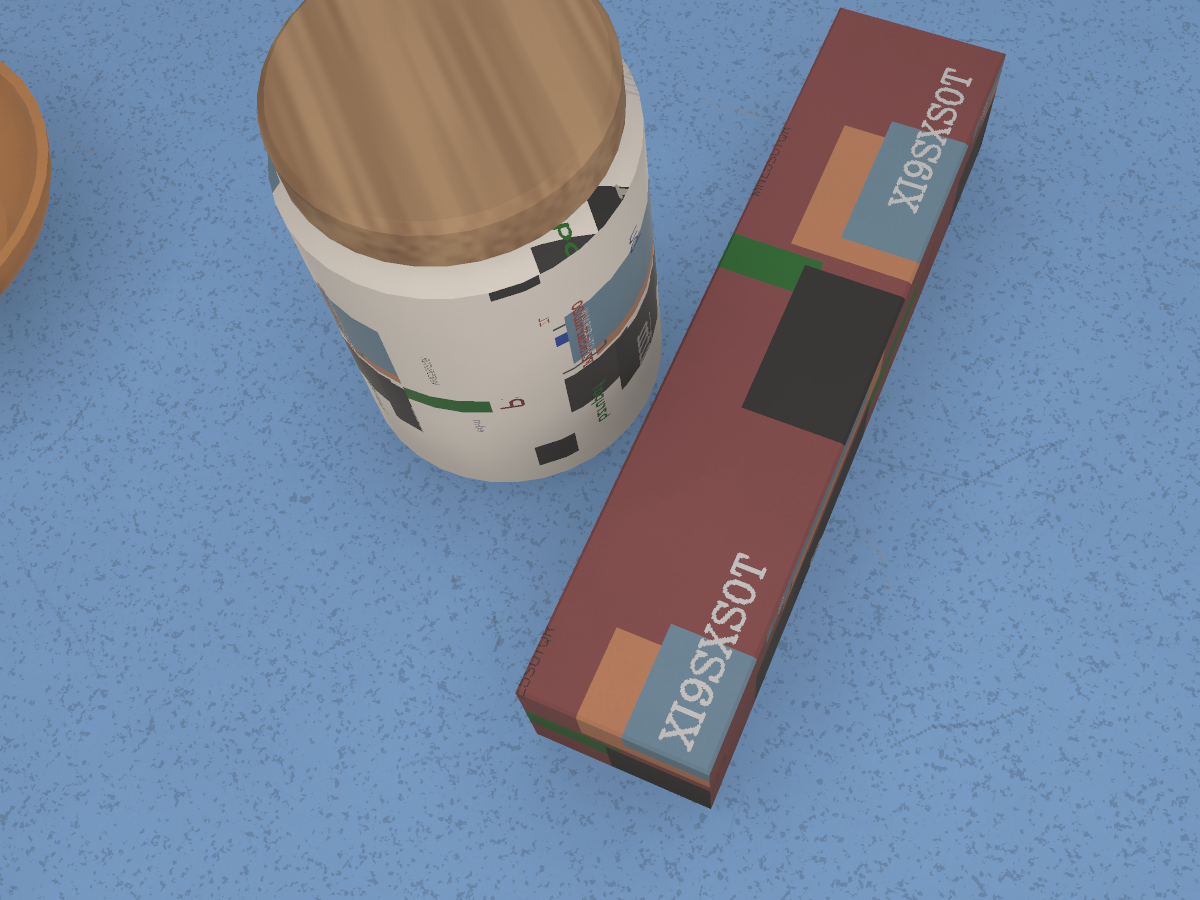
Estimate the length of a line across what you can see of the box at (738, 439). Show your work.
Real size ≈ 20.7 cm
Edge pixels: (607, 763), (907, 27)
Size in the image = sqrt((907 - 607)^2 + (763 - 27)^2) = 795 px
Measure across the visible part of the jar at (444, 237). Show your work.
Real size ≈ 7.7 cm
Edge pixels: (299, 250), (651, 220)
Size in the image = sqrt((651 - 299)^2 + (250 - 220)^2) = 353 px
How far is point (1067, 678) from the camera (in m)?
0.339
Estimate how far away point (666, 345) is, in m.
0.386
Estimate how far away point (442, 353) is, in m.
0.303
